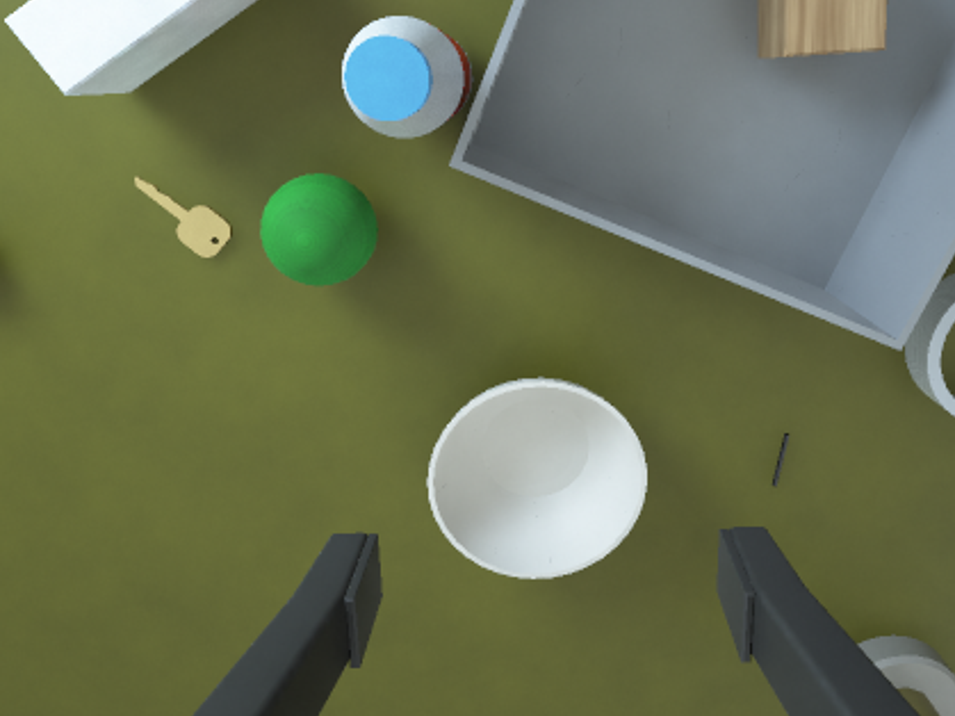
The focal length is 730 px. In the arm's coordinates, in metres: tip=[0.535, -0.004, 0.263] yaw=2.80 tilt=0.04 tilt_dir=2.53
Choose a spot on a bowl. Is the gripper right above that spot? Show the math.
Bowl: at (536, 479)
Spot straight below the gripper: (524, 249)
Error right in the picture: about 0.006 m
Error up in the picture: about -0.141 m
Picture right, in the arm's axes = (cos(yaw), sin(yaw)) = (cos(2.80), sin(2.80)) = (-0.942, 0.335)
Picture up, in the arm's axes = (-sin(yaw), cos(yaw)) = (-0.335, -0.942)
Move = error right * picture right + error up * picture up = 0.006 * (-0.942, 0.335) + (-0.141) * (-0.335, -0.942) = (0.042, 0.135) m
Target = tip + move = (0.535, -0.004) + (0.042, 0.135) = (0.577, 0.131) m
Distance to move = sqrt(0.042^2 + 0.135^2) = 0.141 m
Lined up (within 0.02 m)? 0.141 >= 0.02, so no
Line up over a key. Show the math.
Key: at (192, 222)
Spot straight below the gripper: (524, 249)
Error right in the picture: about -0.177 m
Error up in the picture: about 0.020 m
Picture right, in the arm's axes = (cos(yaw), sin(yaw)) = (cos(2.80), sin(2.80)) = (-0.942, 0.335)
Picture up, in the arm's axes = (-sin(yaw), cos(yaw)) = (-0.335, -0.942)
Move = error right * picture right + error up * picture up = -0.177 * (-0.942, 0.335) + 0.020 * (-0.335, -0.942) = (0.160, -0.078) m
Target = tip + move = (0.535, -0.004) + (0.160, -0.078) = (0.695, -0.082) m
Distance to move = sqrt(0.160^2 + (-0.078)^2) = 0.178 m
Lined up already (within 0.02 m)? 0.178 >= 0.02, so no
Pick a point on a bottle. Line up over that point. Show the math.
Bottle: at (404, 76)
Spot straight below the gripper: (524, 249)
Error right in the picture: about -0.043 m
Error up in the picture: about 0.094 m
Picture right, in the arm's axes = (cos(yaw), sin(yaw)) = (cos(2.80), sin(2.80)) = (-0.942, 0.335)
Picture up, in the arm's axes = (-sin(yaw), cos(yaw)) = (-0.335, -0.942)
Move = error right * picture right + error up * picture up = -0.043 * (-0.942, 0.335) + 0.094 * (-0.335, -0.942) = (0.009, -0.103) m
Target = tip + move = (0.535, -0.004) + (0.009, -0.103) = (0.544, -0.107) m
Distance to move = sqrt(0.009^2 + (-0.103)^2) = 0.103 m
Lined up already (within 0.02 m)? 0.103 >= 0.02, so no
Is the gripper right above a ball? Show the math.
Ball: at (317, 229)
Spot straight below the gripper: (524, 249)
Error right in the picture: about -0.097 m
Error up in the picture: about 0.025 m
Picture right, in the arm's axes = (cos(yaw), sin(yaw)) = (cos(2.80), sin(2.80)) = (-0.942, 0.335)
Picture up, in the arm's axes = (-sin(yaw), cos(yaw)) = (-0.335, -0.942)
Move = error right * picture right + error up * picture up = -0.097 * (-0.942, 0.335) + 0.025 * (-0.335, -0.942) = (0.083, -0.056) m
Target = tip + move = (0.535, -0.004) + (0.083, -0.056) = (0.618, -0.060) m
Distance to move = sqrt(0.083^2 + (-0.056)^2) = 0.100 m
Lined up (within 0.02 m)? 0.100 >= 0.02, so no
